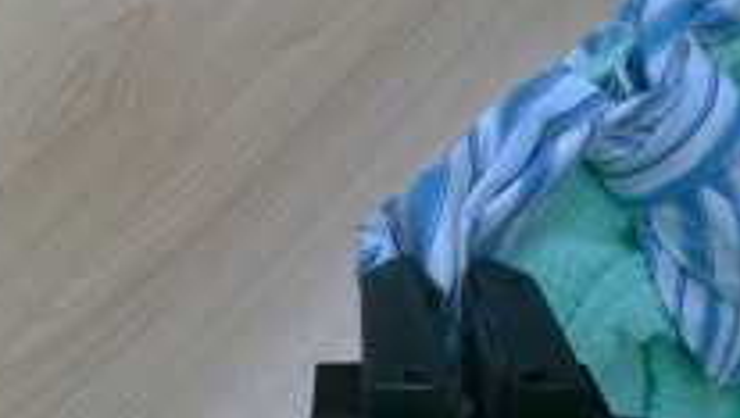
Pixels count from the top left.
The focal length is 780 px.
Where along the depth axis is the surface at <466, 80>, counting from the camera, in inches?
around 10.0 in
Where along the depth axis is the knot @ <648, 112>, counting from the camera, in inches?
around 4.0 in
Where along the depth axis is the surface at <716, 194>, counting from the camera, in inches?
around 4.4 in
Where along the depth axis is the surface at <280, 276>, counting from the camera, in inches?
around 9.1 in
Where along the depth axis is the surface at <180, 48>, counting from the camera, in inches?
around 10.4 in
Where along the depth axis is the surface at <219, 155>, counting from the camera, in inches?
around 9.8 in
